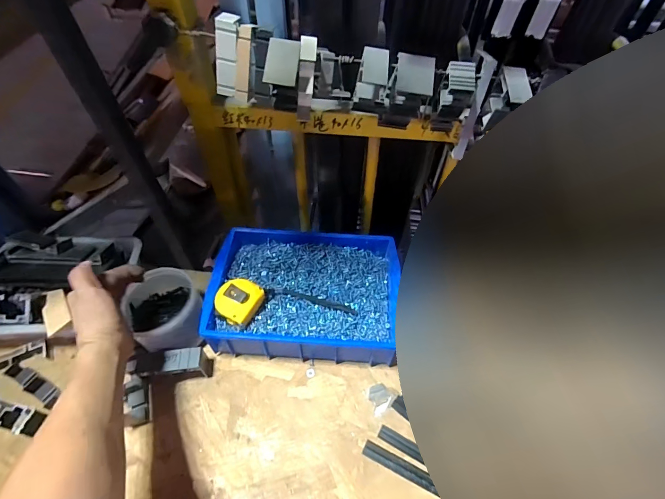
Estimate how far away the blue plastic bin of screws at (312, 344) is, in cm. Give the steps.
Edges: (206, 287), (397, 298)
Physical size ≈ 31.8 cm
Size in pixels = √((397 - 206)² + (298 - 287)²) = 191 px
Focal length ≈ 360 px
Depth = focal length · physical size / size in pixels = 360 · 31.8 / 191 = 59.9 cm
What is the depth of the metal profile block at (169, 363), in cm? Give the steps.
Edges: (127, 363), (213, 362)
Physical size ≈ 12.8 cm
Size in pixels = √((213 - 127)² + (363 - 362)²) = 86 px
Depth = focal length · physical size / size in pixels = 360 · 12.8 / 86 = 53.6 cm
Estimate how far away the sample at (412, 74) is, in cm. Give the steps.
Edges: (417, 55), (413, 94)
Physical size ≈ 4.9 cm
Size in pixels = √((417 - 413)² + (94 - 55)²) = 39 px
Depth = focal length · physical size / size in pixels = 360 · 4.9 / 39 = 45.2 cm
